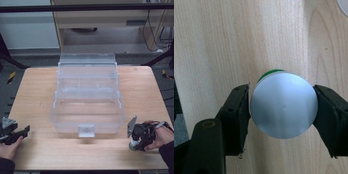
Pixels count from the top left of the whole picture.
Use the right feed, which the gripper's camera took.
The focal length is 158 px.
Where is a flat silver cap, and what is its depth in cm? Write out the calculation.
Location: (283, 110)
Edges: (251, 97), (316, 113)
Apparent size = √((316 - 251)² + (113 - 97)²) = 67 px
True size ≈ 3.9 cm
Distance from the camera = focal length × true size / apparent size = 158 × 3.9 / 67 = 9.2 cm
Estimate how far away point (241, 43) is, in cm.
13.8
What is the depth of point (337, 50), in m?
0.139
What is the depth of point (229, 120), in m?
0.073
